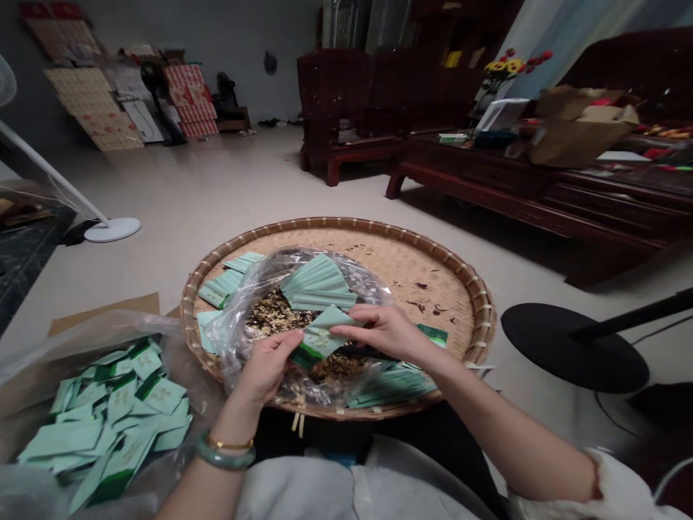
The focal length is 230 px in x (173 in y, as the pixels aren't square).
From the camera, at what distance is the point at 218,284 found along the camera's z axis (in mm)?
516

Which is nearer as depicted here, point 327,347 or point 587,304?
point 327,347

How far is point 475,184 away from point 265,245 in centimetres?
129.2

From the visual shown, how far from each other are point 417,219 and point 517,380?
49.19 inches

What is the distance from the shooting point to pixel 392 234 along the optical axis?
2.459 ft

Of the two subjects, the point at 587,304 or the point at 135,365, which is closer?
the point at 135,365

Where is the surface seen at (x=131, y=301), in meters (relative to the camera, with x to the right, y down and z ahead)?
(-0.635, 0.165, 0.548)

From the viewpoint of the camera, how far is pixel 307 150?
2119 millimetres

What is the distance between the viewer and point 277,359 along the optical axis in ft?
0.869

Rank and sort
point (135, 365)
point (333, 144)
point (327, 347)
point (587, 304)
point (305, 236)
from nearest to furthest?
point (327, 347), point (135, 365), point (305, 236), point (587, 304), point (333, 144)

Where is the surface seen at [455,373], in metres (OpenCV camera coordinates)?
(0.108, 0.156, 0.264)

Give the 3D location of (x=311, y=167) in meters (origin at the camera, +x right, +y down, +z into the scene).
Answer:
(-0.369, -1.247, 2.265)

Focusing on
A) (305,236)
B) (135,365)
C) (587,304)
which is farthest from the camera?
(587,304)

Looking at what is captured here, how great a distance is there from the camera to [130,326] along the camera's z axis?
0.402 metres

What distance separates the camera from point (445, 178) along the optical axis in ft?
5.045

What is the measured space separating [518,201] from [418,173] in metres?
0.639

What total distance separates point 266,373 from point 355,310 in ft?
0.484

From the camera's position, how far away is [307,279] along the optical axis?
433 mm

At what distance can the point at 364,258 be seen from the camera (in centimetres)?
69.8

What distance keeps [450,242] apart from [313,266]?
4.665ft

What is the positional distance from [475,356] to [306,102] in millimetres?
2544

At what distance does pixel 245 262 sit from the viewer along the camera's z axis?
624 mm

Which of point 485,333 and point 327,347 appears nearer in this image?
point 327,347
